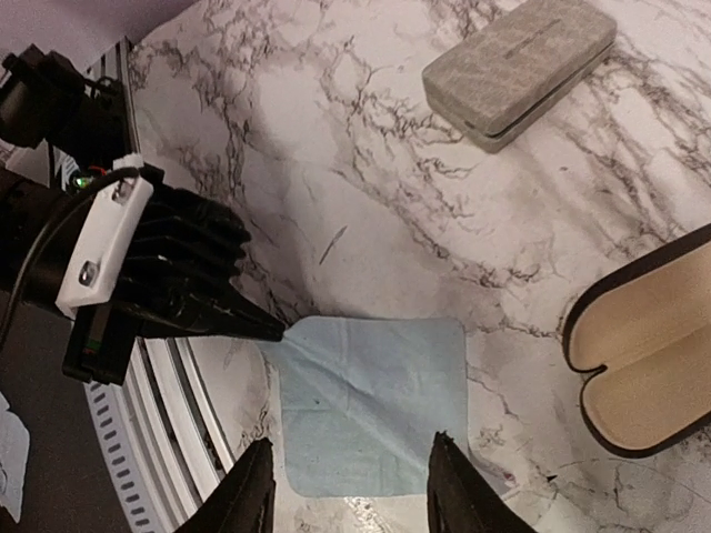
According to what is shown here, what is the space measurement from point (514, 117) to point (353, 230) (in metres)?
0.124

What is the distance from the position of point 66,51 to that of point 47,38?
3.9 centimetres

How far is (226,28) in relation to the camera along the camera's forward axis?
0.355 metres

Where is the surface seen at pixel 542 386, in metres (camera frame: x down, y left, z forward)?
(0.068, -0.108, 0.185)

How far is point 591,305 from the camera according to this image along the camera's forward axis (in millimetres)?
145

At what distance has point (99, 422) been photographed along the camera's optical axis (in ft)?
0.837

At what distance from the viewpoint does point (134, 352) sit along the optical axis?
0.869 feet

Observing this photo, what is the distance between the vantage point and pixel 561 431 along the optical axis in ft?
0.574

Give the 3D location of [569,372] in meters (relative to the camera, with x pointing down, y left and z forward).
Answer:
(0.060, -0.124, 0.183)

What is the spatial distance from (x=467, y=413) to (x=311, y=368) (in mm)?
92

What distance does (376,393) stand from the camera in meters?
0.207

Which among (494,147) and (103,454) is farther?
(103,454)

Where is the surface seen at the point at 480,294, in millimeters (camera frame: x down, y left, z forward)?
(18, -77, 210)

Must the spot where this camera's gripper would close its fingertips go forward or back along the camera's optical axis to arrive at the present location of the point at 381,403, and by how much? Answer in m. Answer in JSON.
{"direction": "forward", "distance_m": 0.111}

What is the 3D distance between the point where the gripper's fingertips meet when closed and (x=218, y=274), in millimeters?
60

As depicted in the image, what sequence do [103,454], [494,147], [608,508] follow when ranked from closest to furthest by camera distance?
[608,508]
[494,147]
[103,454]

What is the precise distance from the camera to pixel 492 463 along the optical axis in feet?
0.590

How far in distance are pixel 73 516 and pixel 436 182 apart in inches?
16.52

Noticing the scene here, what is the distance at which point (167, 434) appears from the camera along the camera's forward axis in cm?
23.7

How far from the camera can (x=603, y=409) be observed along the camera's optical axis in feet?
0.496

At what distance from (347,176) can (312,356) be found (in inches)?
4.75

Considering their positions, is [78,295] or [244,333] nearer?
[78,295]

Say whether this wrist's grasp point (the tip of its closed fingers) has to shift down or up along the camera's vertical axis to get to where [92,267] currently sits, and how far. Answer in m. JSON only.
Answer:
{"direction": "up", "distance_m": 0.051}

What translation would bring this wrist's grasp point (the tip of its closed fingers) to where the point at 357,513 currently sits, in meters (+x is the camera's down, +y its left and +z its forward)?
(0.092, -0.005, 0.096)

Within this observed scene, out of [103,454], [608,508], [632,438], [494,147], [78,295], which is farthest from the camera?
[103,454]

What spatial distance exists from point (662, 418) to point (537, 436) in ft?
0.232

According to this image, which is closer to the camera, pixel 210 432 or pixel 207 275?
pixel 207 275
